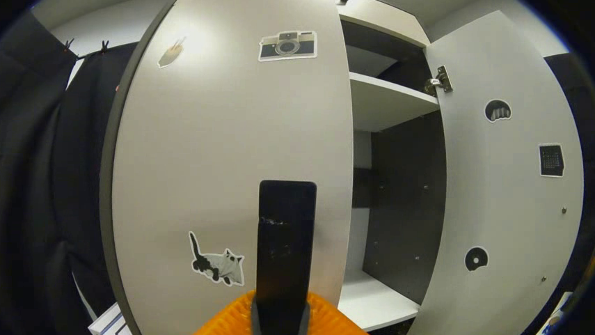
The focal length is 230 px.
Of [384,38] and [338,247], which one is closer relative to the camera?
[338,247]

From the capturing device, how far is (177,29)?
0.22 meters

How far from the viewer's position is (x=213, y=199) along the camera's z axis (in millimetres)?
183

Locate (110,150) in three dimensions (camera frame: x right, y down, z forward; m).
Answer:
(-0.218, -0.028, 0.195)

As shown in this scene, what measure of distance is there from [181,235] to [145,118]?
5.92 inches

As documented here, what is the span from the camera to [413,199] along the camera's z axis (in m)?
0.43

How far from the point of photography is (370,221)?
0.59 m

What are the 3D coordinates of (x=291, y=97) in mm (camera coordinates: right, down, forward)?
(-4, -70, 188)

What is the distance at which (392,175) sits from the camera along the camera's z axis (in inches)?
20.32

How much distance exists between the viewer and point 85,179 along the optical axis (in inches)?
22.12

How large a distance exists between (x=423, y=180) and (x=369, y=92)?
0.22m

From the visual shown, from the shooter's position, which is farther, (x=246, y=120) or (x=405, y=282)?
(x=405, y=282)

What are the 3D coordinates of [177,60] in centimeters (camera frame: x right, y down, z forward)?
(-13.5, -14.8, 20.7)

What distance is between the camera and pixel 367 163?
611 mm

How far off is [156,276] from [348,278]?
0.51 metres

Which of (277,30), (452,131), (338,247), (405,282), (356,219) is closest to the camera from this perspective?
(338,247)

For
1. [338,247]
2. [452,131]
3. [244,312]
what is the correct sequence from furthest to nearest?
[452,131]
[338,247]
[244,312]

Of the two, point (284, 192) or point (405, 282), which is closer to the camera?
point (284, 192)

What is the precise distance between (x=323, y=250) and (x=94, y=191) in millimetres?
879

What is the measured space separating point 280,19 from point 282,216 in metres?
0.24

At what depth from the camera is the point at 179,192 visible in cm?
18.6

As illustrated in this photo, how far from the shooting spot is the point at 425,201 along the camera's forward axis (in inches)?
15.35

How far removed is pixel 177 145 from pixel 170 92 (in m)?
0.07
